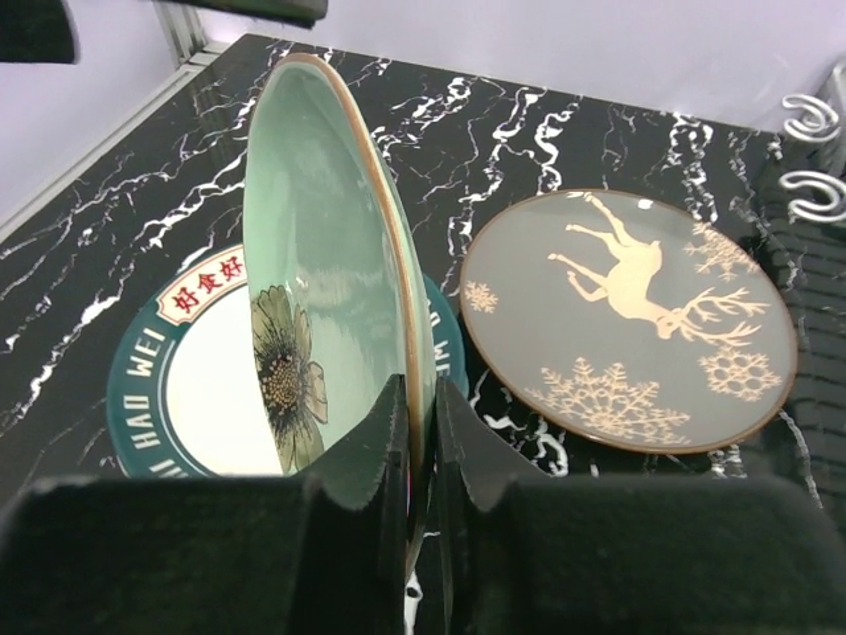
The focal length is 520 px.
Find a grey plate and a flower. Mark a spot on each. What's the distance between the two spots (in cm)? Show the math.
Grey plate: at (621, 316), depth ≈ 34.5 cm
Flower: at (292, 382), depth ≈ 23.4 cm
Gap across the image ≈ 19.3 cm
Depth gap = 34.5 − 23.4 = 11.1 cm
Distance = √(gap across the image² + depth gap²) = √(19.3² + 11.1²) = 22.3 cm
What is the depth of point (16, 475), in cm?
28.5
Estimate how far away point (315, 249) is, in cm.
20.3
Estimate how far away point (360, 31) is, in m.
0.567
